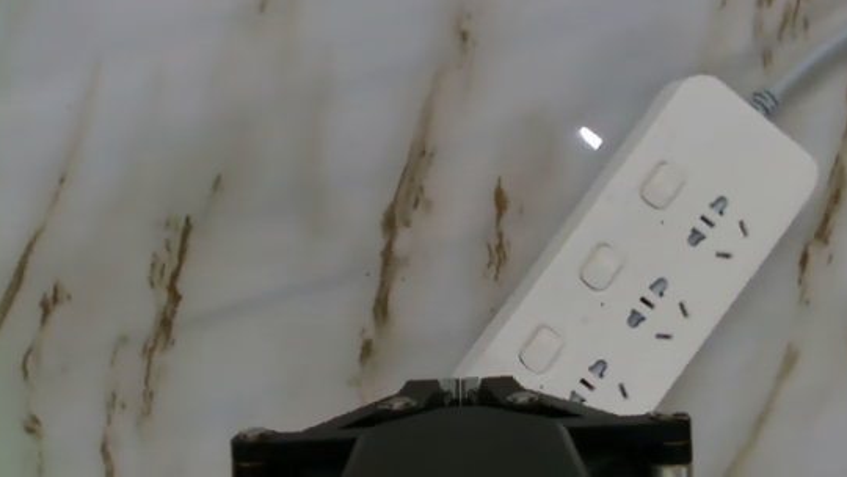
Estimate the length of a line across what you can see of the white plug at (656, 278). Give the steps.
Physical span ≈ 7.7 cm
Edge pixels: (571, 216), (716, 323)
Span in the image = √((716 - 571)² + (323 - 216)²) = 180 px
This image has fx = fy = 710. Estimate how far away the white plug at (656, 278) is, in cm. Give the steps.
Distance = focal length · physical span / span in the image = 710 · 7.7 / 180 = 30.4 cm
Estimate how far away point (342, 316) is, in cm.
31.2
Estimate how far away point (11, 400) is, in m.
0.299
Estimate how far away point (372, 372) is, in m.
0.315
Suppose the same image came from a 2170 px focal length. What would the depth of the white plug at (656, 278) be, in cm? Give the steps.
Distance = focal length · physical span / span in the image = 2170 · 7.7 / 180 = 92.8 cm
